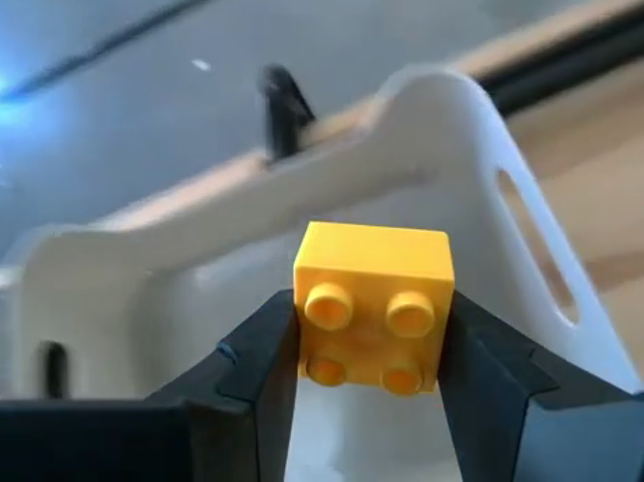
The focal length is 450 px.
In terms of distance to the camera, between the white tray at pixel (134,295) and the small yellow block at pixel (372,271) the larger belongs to the white tray.
